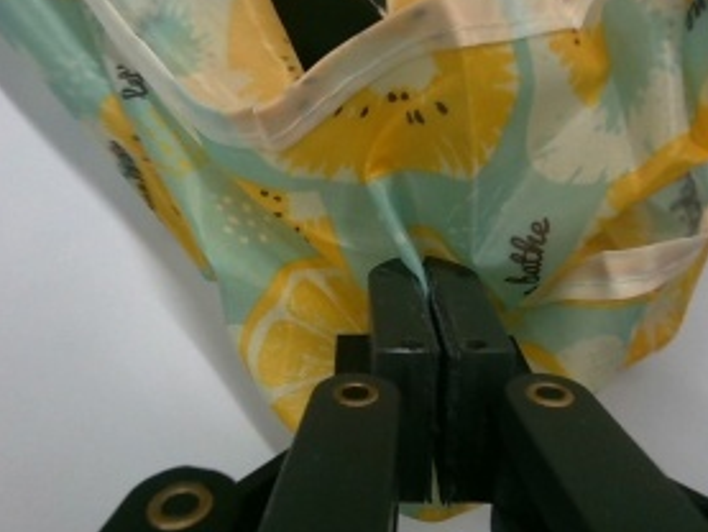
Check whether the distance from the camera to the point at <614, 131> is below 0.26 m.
Yes

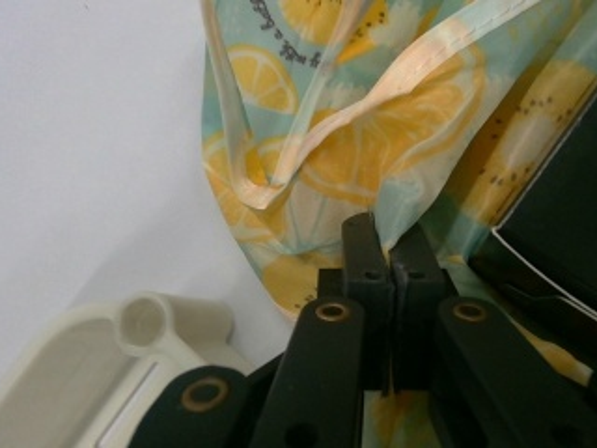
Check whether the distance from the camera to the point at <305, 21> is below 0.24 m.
Yes

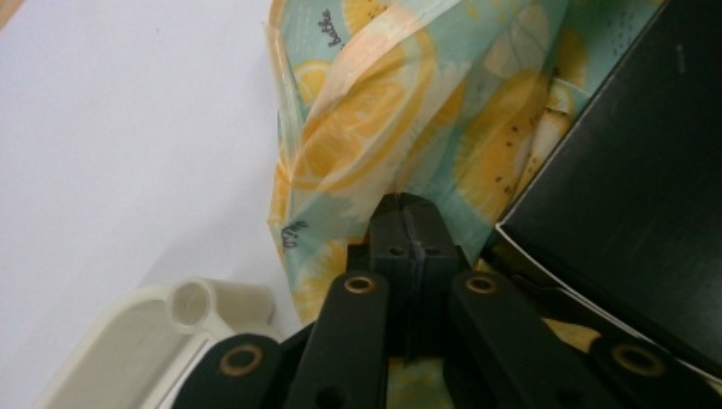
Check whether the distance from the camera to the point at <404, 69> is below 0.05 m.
No

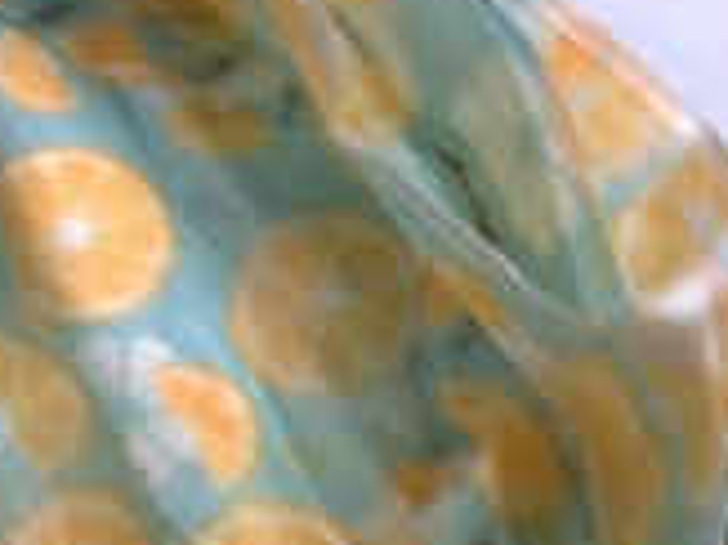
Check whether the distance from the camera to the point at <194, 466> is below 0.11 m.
No

